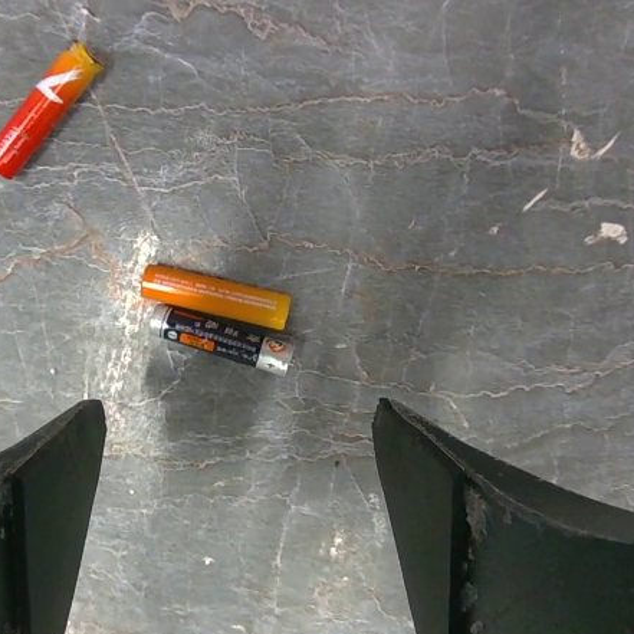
For alignment with the orange battery near (171,286), the direction of travel is left.
The red battery near (72,71) is located 10.3 centimetres from the end effector's fingertips.
The off-center distance of the dark battery near (242,344) from the gripper centerline is 0.2 centimetres to the right.
The orange battery near (171,286) sits 16.0 centimetres from the camera.
